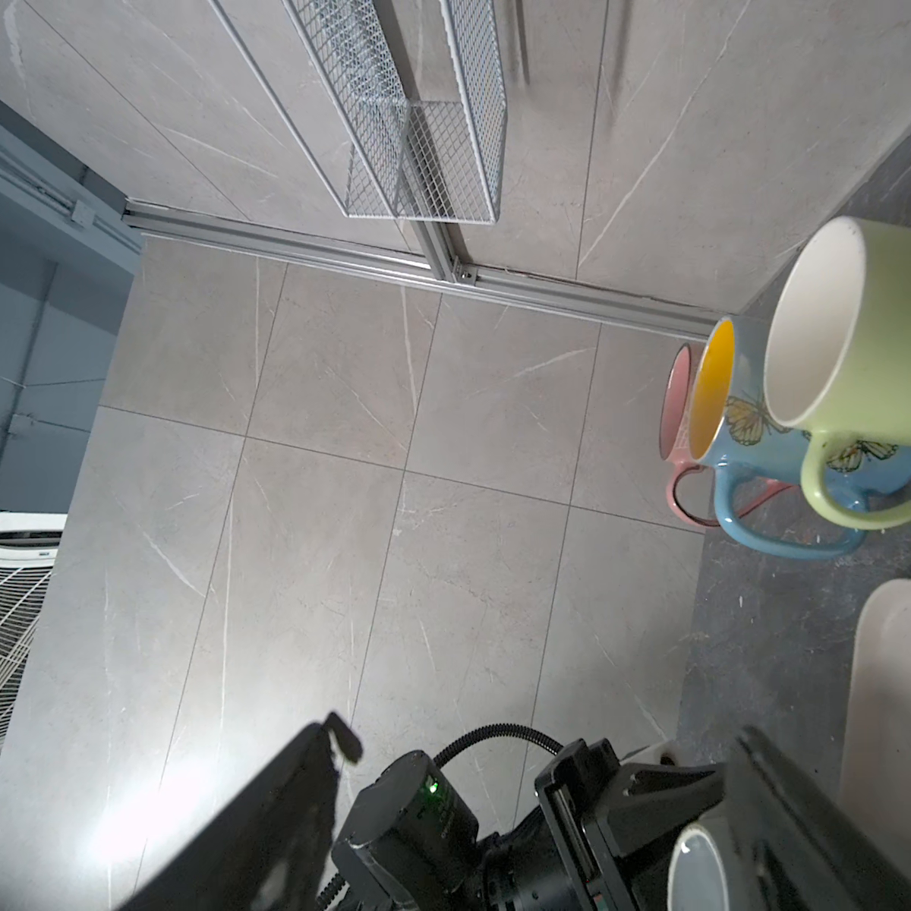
[request] Sharing only one half of the picture, right or left, which half would mostly leave out the blue mug? Format: JSON
[reply] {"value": "left"}
[request] Looking through the wrist camera, on which side of the gripper would you not find the blue mug: left or right? Format: JSON
[reply] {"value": "left"}
